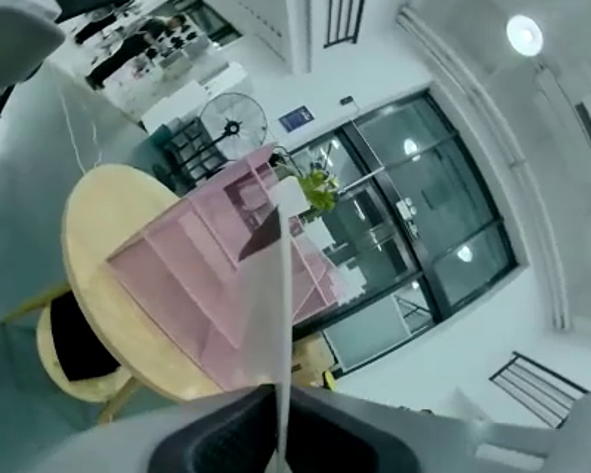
Q1. Could you check which is nearer to the camera, pixel (396, 379) or pixel (467, 281)?
A1. Of the two, pixel (396, 379) and pixel (467, 281), the one nearest the camera is pixel (396, 379).

Q2. Where along the depth axis is pixel (180, 144), counting from the camera?
A2. From the lens, pixel (180, 144) is about 2.97 m away.

Q3. From the camera, how far is pixel (126, 305)?
A3. Pixel (126, 305) has a depth from the camera of 0.25 m.

Q4. What's the distance from my viewpoint to pixel (127, 345)?
A4. The range from the camera to pixel (127, 345) is 0.21 m.

Q5. what is distance of pixel (155, 147) to the camera
A5. Along the camera's viewing axis, pixel (155, 147) is 2.76 m out.

Q6. I want to know how far pixel (368, 148) is from the camera.
A6. From the lens, pixel (368, 148) is about 3.40 m away.

